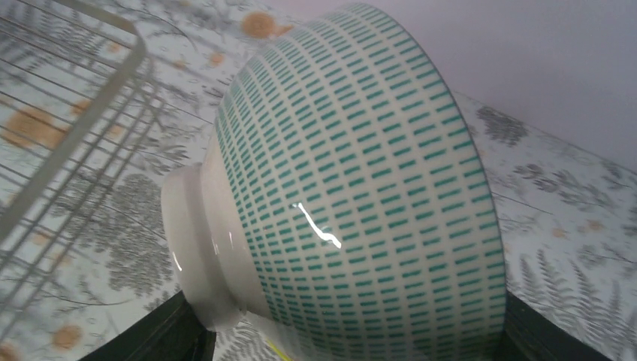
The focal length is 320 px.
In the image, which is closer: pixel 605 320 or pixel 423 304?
pixel 423 304

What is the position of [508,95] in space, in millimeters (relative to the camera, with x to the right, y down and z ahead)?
(199, -92, 336)

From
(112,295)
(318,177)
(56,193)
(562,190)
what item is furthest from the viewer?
(562,190)

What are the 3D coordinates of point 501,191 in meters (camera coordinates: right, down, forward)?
(0.186, 0.008, 0.329)

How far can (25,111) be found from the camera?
330 millimetres

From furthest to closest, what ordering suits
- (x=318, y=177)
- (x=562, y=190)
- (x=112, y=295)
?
(x=562, y=190) → (x=112, y=295) → (x=318, y=177)

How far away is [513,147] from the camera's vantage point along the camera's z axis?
1.133ft

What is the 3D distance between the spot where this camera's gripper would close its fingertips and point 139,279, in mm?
254

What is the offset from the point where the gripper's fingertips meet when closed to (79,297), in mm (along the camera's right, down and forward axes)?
(-211, 65, 182)

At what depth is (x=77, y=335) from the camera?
268mm

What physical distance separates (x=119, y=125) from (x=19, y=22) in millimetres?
186

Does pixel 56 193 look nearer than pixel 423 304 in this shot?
No

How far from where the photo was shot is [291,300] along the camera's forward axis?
6.5 cm

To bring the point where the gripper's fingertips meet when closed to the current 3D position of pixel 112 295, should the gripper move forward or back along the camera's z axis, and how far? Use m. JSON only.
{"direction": "forward", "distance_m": 0.184}

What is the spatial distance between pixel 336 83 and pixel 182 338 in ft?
0.203

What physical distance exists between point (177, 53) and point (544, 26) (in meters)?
0.360

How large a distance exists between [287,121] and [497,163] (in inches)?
13.29

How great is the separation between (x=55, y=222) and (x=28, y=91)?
15.4cm

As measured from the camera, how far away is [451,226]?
0.056m

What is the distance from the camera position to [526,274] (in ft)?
0.991

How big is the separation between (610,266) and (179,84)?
0.474 meters

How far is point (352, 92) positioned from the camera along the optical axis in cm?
6.0

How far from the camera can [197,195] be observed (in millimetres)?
74

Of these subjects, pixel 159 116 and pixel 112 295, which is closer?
pixel 112 295

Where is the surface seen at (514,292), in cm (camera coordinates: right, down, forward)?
(18.1, 10.1, 29.6)

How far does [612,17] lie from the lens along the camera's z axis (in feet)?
0.759

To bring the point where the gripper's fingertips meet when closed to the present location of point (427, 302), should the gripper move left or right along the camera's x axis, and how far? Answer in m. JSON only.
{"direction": "right", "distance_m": 0.018}
